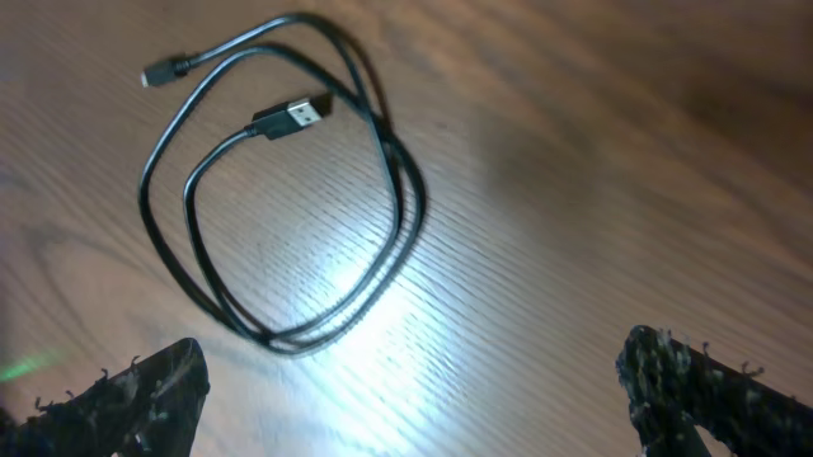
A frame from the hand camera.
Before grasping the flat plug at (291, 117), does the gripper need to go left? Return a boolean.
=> true
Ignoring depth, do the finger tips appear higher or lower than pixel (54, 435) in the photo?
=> higher
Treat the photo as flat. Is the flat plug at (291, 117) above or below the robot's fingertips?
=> above
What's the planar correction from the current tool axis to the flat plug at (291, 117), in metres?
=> 0.054 to the left / 0.037 up
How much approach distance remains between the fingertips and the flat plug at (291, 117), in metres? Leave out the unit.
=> 0.129
